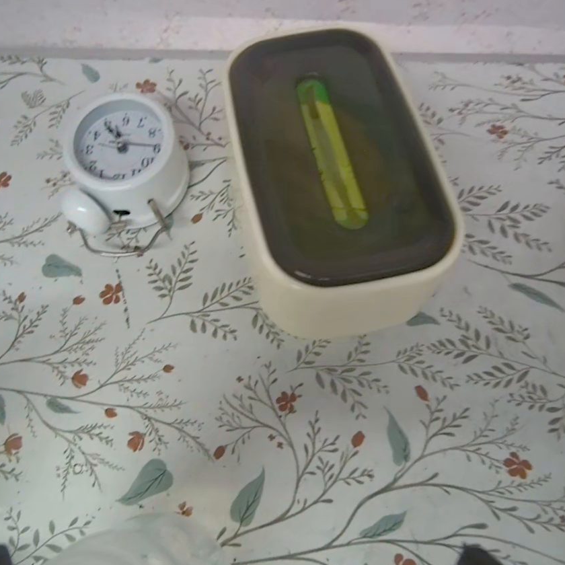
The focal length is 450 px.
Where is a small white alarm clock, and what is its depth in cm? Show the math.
Location: (126, 157)
Endpoints: (70, 174), (188, 175)
Apparent span = √((188 − 70)² + (175 − 174)²) = 118 px
Real span ≈ 8.4 cm
Distance from the camera = focal length × real span ÷ apparent span = 450 × 8.4 ÷ 118 = 32.0 cm
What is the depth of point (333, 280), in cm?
24.1
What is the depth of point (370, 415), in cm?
28.3
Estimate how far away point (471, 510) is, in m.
0.26
